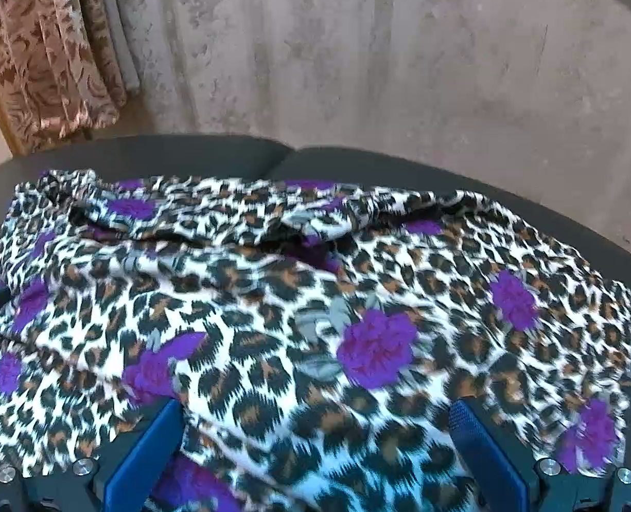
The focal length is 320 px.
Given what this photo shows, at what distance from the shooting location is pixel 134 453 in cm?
6.4

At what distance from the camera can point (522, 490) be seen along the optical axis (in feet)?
0.156

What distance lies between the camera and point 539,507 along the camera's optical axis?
3.9 centimetres

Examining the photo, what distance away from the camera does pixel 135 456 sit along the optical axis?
0.207 ft

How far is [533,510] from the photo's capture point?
4.2cm

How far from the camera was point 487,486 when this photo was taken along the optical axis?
6.3 centimetres

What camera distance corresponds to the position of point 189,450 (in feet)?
0.301

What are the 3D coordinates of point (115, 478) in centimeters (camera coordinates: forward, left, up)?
(5.1, 5.0, -5.2)

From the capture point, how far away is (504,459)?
0.060 meters

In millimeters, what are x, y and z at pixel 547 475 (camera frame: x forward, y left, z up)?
(48, -58, -51)

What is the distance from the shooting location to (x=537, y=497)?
4.4 cm
